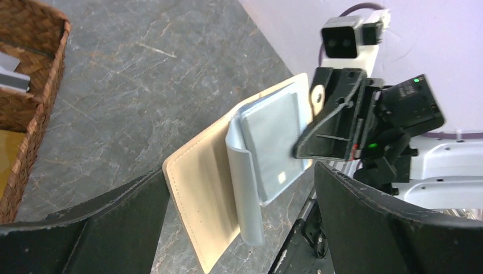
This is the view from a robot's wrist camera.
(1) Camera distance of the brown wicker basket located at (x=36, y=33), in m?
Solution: 0.268 m
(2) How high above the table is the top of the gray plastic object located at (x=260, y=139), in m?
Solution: 0.211 m
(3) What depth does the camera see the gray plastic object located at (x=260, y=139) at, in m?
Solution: 0.193 m
